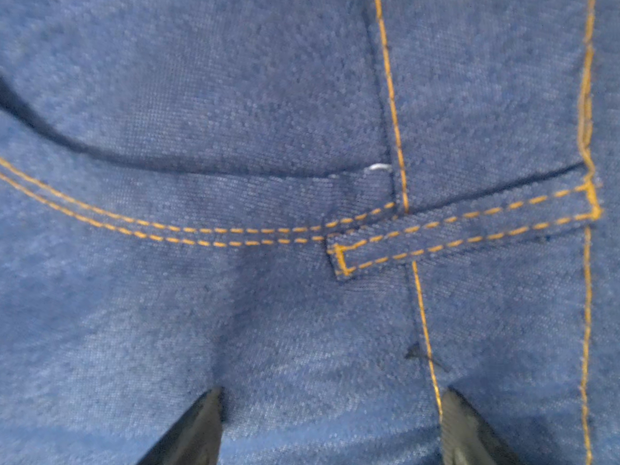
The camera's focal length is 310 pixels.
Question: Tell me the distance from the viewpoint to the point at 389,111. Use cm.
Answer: I'd estimate 7.1 centimeters.

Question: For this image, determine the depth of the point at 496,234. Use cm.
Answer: It's roughly 7.5 centimeters from the lens.

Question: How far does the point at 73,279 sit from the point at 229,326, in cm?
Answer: Straight line: 4.5 centimeters.

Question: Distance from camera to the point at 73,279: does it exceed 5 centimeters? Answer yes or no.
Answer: Yes.

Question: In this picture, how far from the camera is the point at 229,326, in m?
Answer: Estimated at 0.090 meters.

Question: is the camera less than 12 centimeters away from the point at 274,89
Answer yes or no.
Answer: Yes.

